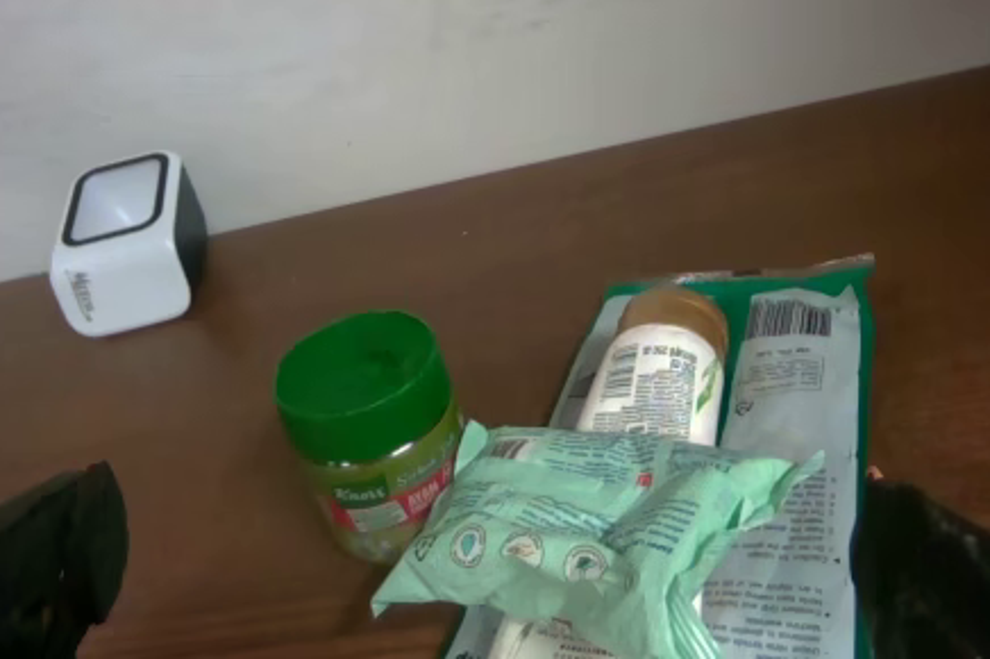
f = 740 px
| the lid at 364,385 left-right relation to gripper | left |
| measured depth of the lid at 364,385 | 269 mm |
